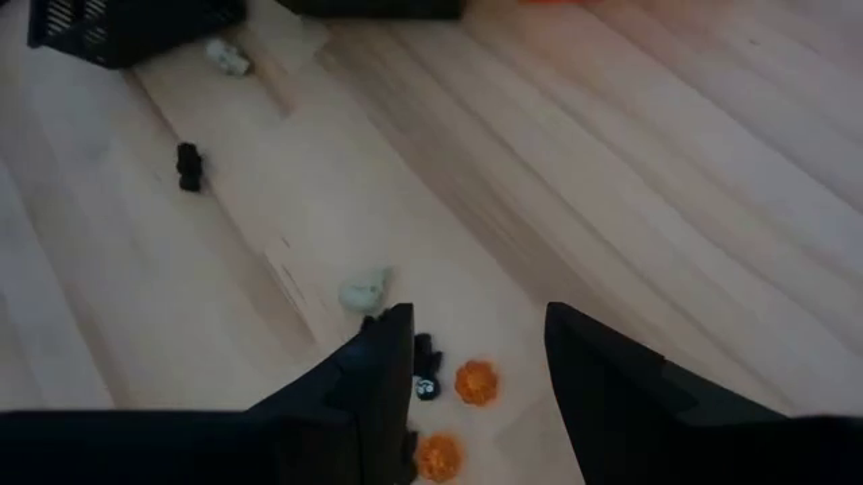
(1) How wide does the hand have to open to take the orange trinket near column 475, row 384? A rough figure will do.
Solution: About 2 cm.
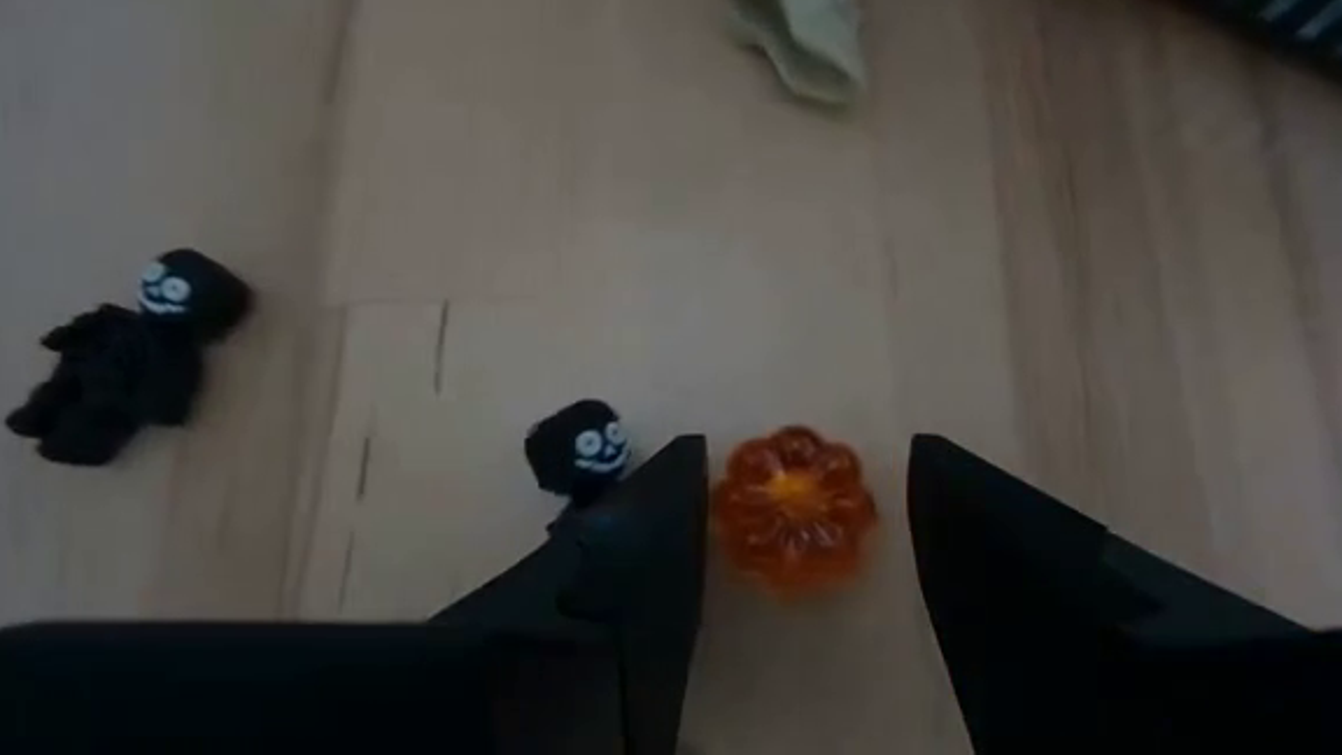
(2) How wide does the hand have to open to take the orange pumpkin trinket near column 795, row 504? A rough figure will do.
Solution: About 2 cm.
